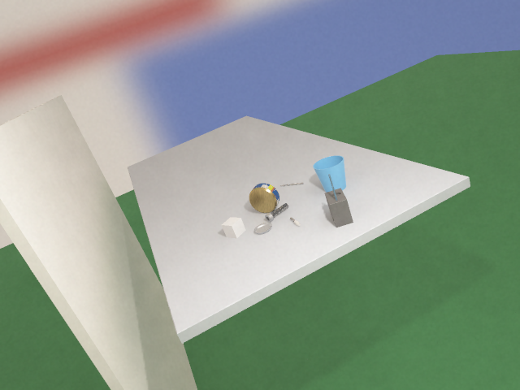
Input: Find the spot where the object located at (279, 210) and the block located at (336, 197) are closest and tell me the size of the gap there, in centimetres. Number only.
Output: 14.6
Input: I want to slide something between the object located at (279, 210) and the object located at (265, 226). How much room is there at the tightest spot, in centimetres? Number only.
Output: 1.0
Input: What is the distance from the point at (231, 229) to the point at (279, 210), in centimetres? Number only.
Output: 14.4
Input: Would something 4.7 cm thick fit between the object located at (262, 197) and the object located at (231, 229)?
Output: yep
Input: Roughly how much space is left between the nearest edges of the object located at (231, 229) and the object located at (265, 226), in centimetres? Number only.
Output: 3.6
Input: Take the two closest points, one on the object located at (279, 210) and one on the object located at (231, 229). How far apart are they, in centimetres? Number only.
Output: 6.2
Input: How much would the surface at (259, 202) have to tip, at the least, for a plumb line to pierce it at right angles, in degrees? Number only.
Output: 90
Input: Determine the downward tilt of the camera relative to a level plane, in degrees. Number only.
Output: 22
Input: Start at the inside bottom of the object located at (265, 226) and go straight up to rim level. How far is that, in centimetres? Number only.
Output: 0.6
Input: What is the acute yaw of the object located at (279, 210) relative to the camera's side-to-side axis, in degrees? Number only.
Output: 39
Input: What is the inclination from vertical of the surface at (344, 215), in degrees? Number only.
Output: 0
